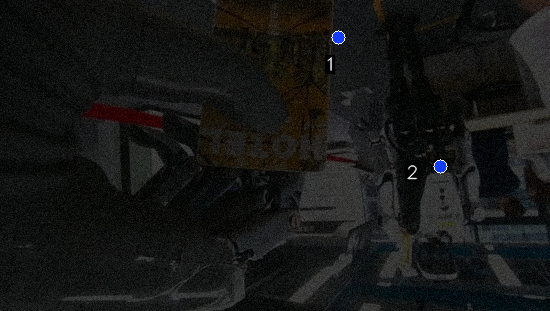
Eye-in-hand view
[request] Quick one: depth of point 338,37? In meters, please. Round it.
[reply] Roughly 2.2 metres.
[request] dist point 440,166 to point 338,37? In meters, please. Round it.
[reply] It's about 1.2 metres.
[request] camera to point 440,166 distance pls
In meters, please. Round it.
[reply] Maybe 1.8 metres.
